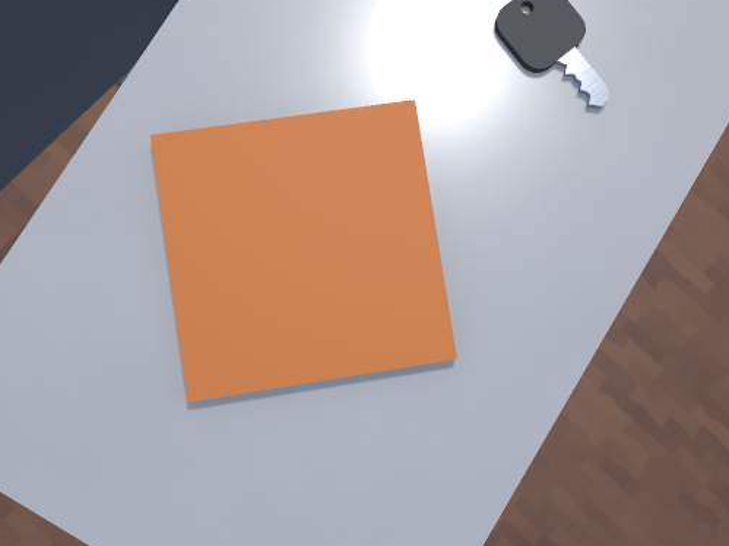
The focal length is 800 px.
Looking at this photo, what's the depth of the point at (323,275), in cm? roughly 23.1 cm
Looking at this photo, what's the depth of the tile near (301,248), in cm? roughly 23.2 cm
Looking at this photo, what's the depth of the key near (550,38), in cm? roughly 24.3 cm
